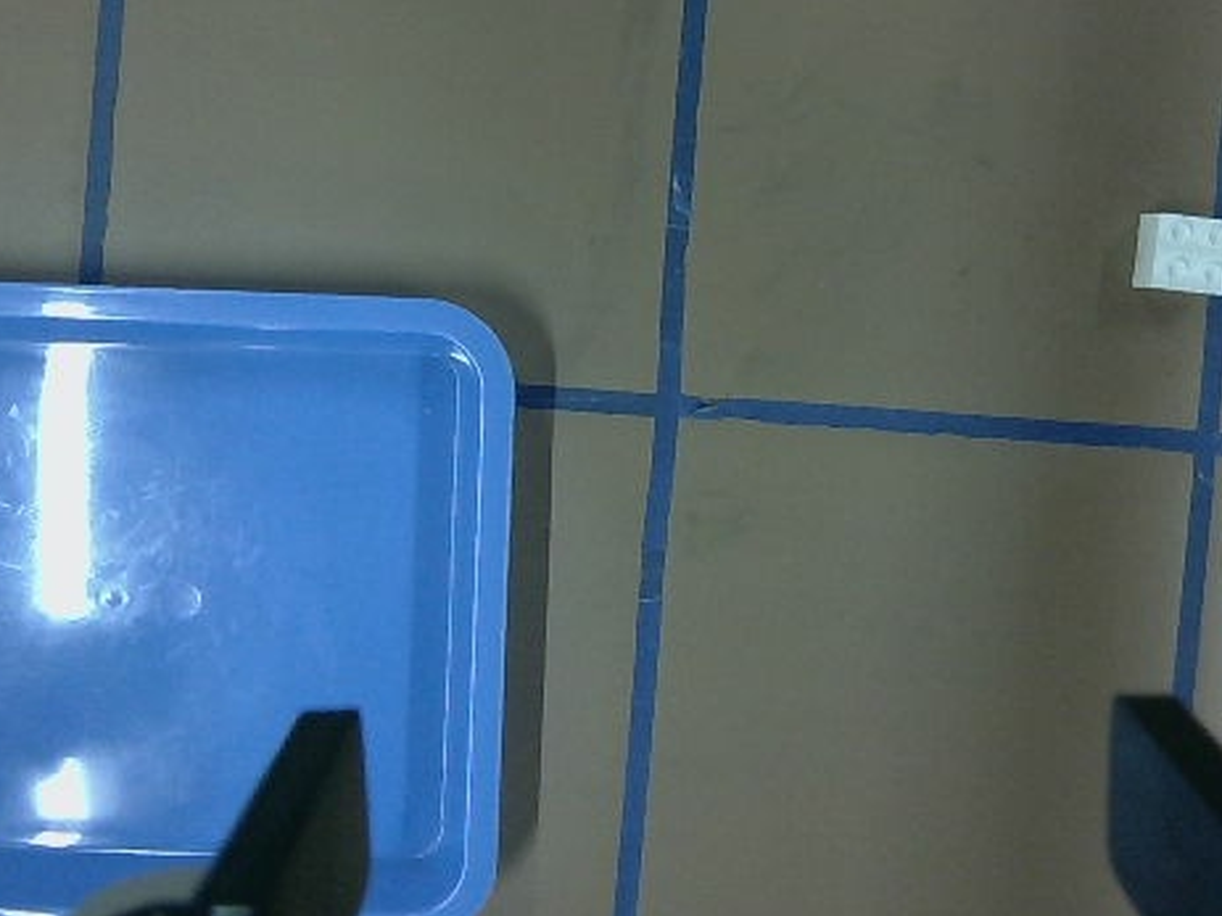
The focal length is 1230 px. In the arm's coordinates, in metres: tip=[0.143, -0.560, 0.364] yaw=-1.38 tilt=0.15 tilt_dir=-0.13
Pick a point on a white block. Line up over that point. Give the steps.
White block: at (1181, 249)
Where the gripper would land: (631, 454)
Error right in the image ≈ 0.237 m
Error up in the image ≈ 0.082 m
Image right, in the arm's axes = (cos(yaw), sin(yaw)) = (cos(-1.38), sin(-1.38)) = (0.190, -0.982)
Image up, in the arm's axes = (-sin(yaw), cos(yaw)) = (0.982, 0.190)
Move = error right * image right + error up * image up = 0.237 * (0.190, -0.982) + 0.082 * (0.982, 0.190) = (0.126, -0.217) m
New position = tip + move = (0.143, -0.560) + (0.126, -0.217) = (0.269, -0.777) m
Length of the move = sqrt(0.126^2 + (-0.217)^2) = 0.251 m
Lined up before moving (within 0.02 m)? 0.251 >= 0.02, so no
